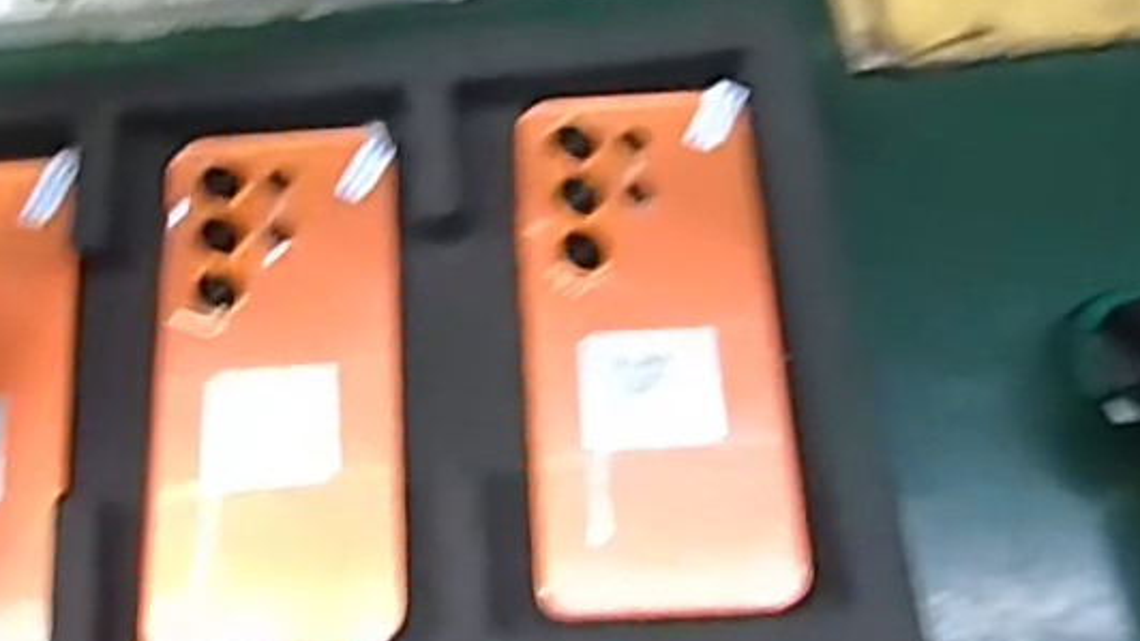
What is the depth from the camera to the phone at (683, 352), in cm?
38.7
